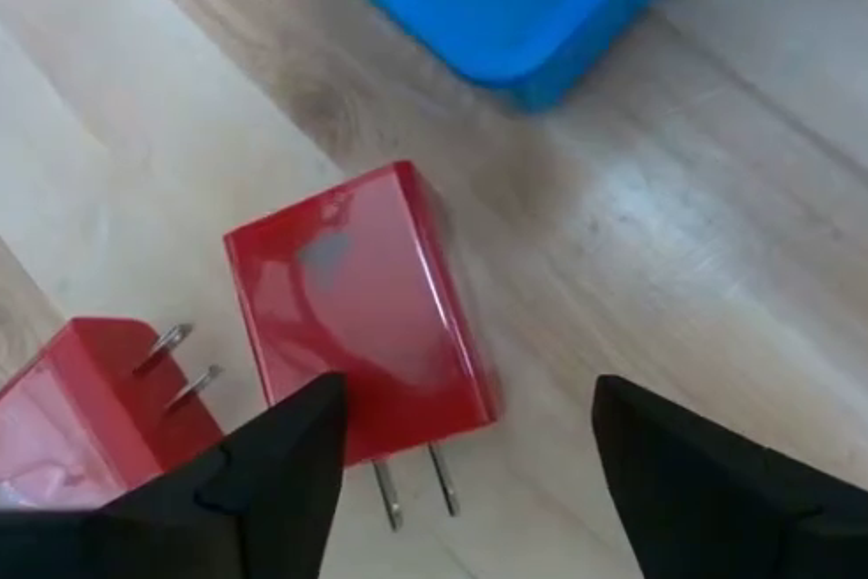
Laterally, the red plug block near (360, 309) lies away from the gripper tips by 0.9 inches left.
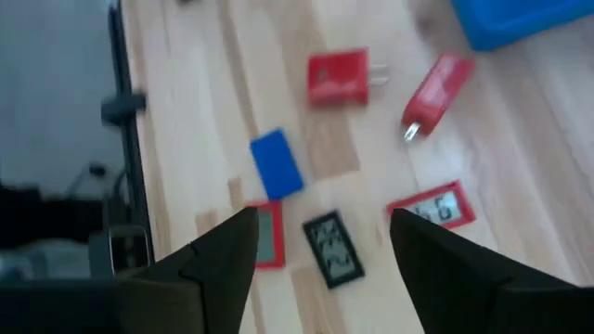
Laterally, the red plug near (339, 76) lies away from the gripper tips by 1.0 inches right.
